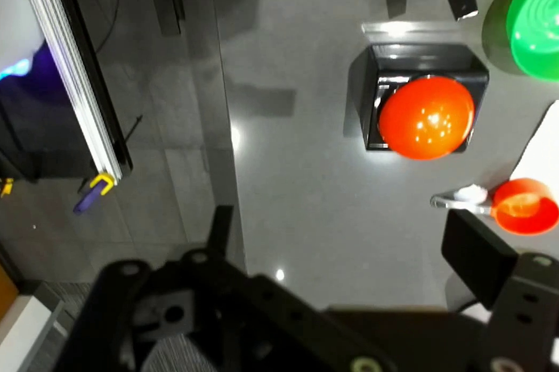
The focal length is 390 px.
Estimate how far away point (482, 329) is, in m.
0.084
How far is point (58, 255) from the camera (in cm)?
212.5
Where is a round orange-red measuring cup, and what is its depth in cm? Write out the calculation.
Pixel: (526, 210)
Endpoints: (526, 178), (526, 234)
Size in the image = 234 − 178 = 56 px
Physical size ≈ 7.8 cm
Distance from the camera = focal length × physical size ÷ size in the image = 390 × 7.8 ÷ 56 = 54.3 cm
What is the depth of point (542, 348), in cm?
7.4
